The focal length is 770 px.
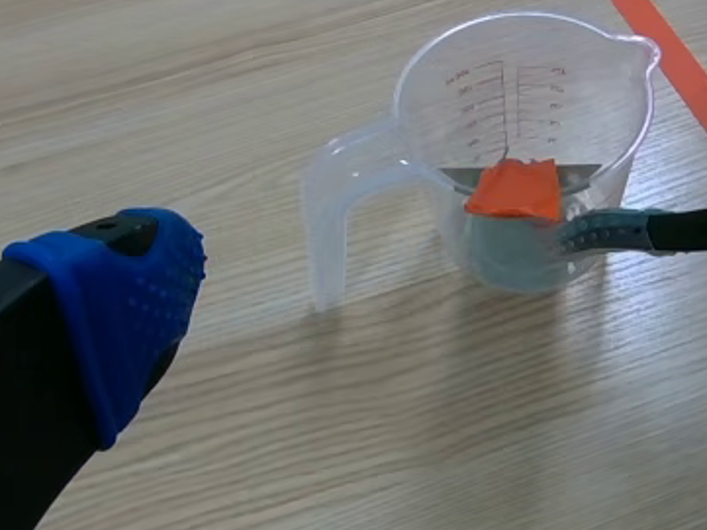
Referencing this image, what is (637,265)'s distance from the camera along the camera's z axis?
0.322 meters

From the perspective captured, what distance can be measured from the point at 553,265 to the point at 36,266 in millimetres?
249

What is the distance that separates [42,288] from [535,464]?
0.235 meters

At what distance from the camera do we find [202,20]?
458 millimetres

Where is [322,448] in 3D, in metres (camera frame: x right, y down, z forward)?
(-0.011, 0.071, 0.307)

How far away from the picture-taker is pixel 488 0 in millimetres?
427

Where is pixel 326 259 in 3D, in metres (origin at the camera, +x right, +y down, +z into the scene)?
(-0.011, -0.003, 0.329)

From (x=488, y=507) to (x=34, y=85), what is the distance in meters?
0.342

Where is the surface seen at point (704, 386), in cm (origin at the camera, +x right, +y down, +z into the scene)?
(13.6, 4.8, 28.9)

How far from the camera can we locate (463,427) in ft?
0.984

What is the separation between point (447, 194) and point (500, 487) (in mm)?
111

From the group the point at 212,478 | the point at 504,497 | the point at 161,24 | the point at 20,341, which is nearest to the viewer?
the point at 20,341

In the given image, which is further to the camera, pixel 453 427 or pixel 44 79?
pixel 44 79

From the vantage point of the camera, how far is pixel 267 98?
414mm

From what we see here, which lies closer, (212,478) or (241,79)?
(212,478)

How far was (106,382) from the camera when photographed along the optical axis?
10.0 centimetres

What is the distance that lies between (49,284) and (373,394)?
234mm

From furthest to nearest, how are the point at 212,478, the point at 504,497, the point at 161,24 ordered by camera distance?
1. the point at 161,24
2. the point at 212,478
3. the point at 504,497

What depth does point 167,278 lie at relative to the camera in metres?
0.108

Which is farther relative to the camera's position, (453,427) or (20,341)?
(453,427)

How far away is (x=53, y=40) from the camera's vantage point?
470 mm

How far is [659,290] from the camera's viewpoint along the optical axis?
31.4 cm

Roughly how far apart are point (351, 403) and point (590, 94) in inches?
6.19
